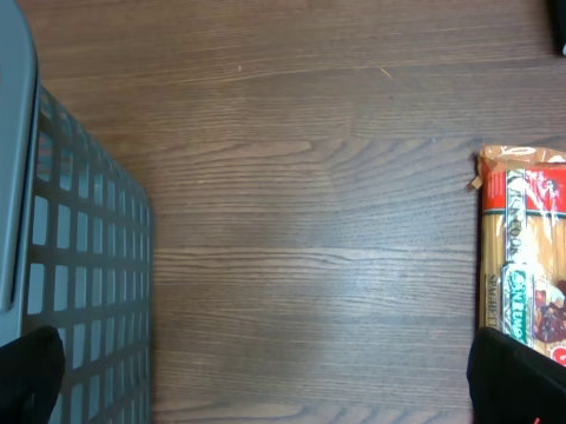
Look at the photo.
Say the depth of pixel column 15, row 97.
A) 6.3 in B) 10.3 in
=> A) 6.3 in
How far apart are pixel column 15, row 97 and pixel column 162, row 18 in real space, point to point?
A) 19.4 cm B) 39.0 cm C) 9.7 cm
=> B) 39.0 cm
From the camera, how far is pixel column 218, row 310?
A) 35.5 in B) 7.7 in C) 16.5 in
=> C) 16.5 in
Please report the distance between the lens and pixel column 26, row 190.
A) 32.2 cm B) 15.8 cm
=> B) 15.8 cm
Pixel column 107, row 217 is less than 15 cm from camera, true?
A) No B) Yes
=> A) No
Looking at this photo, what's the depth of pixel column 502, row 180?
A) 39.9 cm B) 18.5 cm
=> A) 39.9 cm
